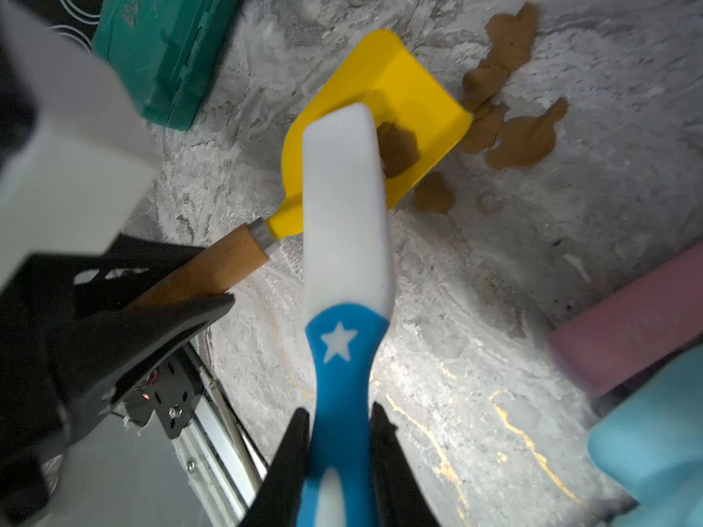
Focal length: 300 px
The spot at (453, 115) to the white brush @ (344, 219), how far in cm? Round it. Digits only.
7

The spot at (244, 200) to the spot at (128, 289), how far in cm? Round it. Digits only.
16

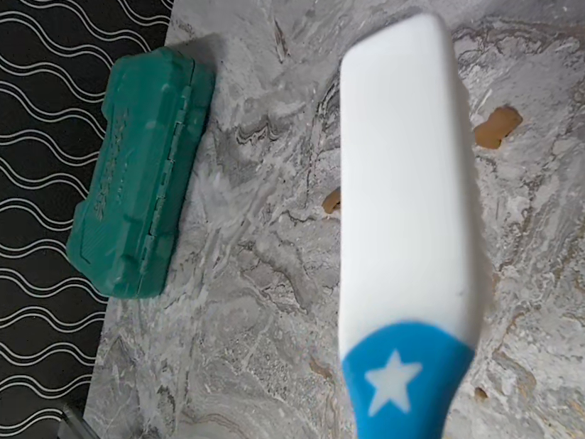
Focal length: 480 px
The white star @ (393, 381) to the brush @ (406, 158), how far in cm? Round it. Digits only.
5

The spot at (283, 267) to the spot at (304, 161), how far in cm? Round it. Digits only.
8

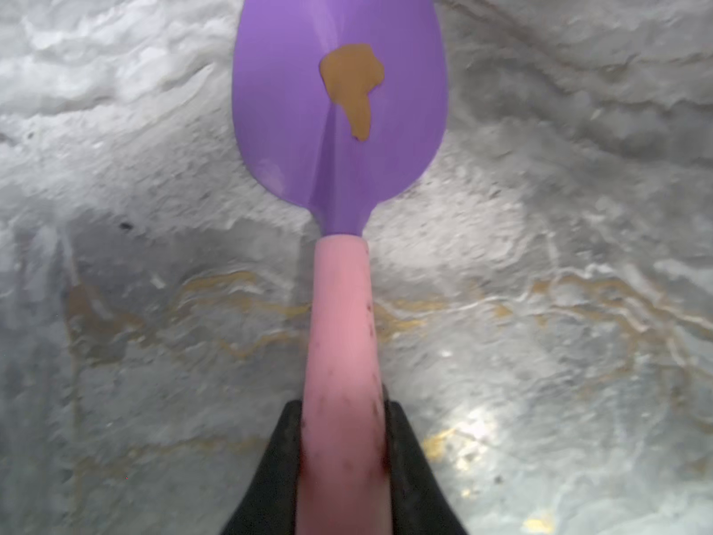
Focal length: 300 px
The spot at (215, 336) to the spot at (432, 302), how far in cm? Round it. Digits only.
8

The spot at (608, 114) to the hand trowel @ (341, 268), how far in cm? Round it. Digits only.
11

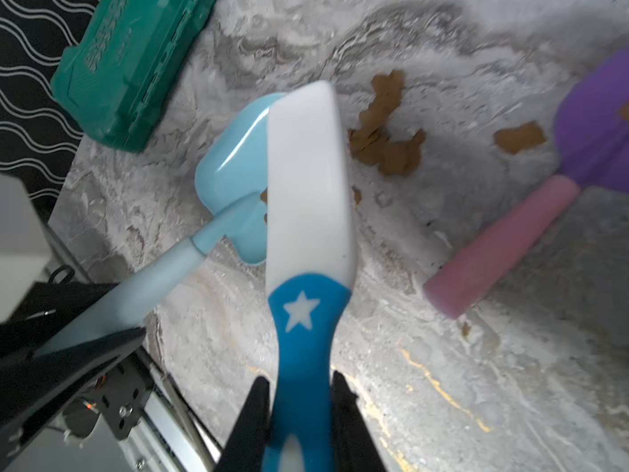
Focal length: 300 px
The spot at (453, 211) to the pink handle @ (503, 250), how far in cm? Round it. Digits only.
5

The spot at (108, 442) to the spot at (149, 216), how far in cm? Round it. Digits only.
24

